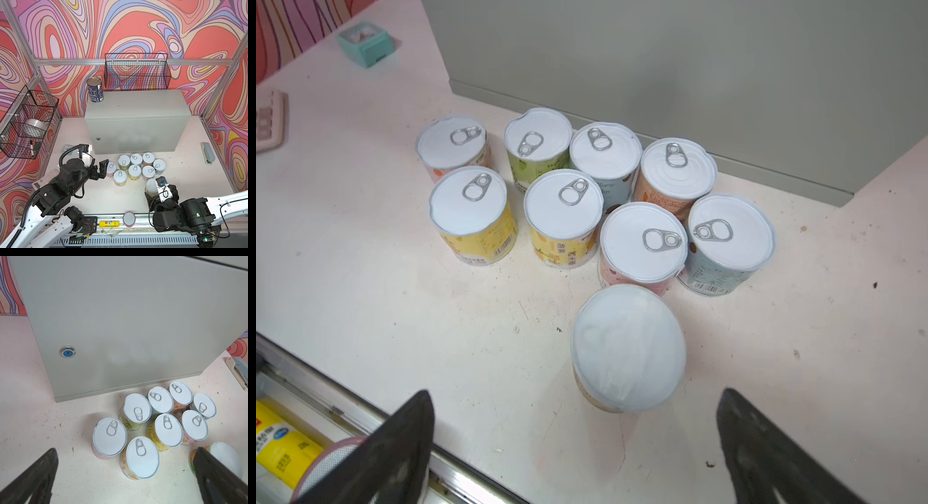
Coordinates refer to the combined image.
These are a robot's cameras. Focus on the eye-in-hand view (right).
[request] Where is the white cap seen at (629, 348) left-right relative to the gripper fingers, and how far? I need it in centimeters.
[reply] 4.0 cm to the right.
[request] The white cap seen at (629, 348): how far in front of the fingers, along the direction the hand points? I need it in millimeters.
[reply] Around 82 mm.
